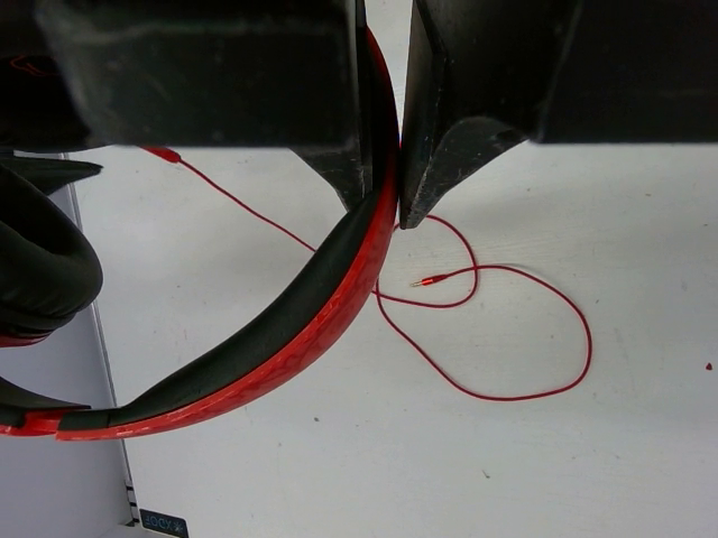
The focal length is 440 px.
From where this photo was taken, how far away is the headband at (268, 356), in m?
I'd estimate 0.107 meters.
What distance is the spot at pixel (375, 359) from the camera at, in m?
0.494 meters from the camera.
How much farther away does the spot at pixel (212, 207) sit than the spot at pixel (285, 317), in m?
By about 0.460 meters.
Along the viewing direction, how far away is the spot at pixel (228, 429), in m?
It's about 0.606 meters away.
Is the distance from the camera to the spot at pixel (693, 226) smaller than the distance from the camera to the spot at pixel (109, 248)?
Yep
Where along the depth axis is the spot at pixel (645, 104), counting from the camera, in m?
I'd estimate 0.036 meters.
